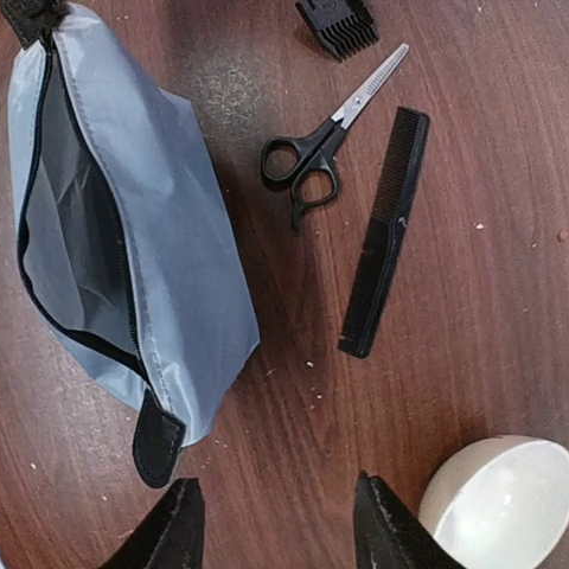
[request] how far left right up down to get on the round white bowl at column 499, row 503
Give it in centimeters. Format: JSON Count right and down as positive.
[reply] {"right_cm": 16.9, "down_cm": 16.1}
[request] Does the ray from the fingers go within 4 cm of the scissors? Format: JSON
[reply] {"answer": false}
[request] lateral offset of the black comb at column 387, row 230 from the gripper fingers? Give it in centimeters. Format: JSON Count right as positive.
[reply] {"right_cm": 7.0}
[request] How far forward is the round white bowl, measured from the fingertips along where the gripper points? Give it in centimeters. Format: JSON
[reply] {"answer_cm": 8.9}
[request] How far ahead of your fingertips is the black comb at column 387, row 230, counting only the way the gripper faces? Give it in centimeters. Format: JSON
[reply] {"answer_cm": 17.6}
